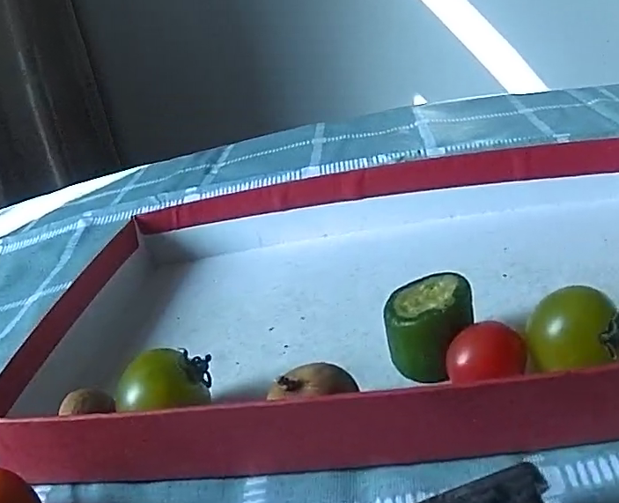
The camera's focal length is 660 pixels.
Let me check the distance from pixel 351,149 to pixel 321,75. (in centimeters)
A string stretched from pixel 351,149 to pixel 321,75 would measure 68.1 centimeters.

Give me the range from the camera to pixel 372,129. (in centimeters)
The depth of pixel 372,129 is 56.9 centimeters.

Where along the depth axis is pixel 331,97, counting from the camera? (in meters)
The estimated depth of pixel 331,97 from the camera is 1.179 meters.

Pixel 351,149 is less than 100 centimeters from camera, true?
yes

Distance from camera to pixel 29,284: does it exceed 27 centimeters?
yes

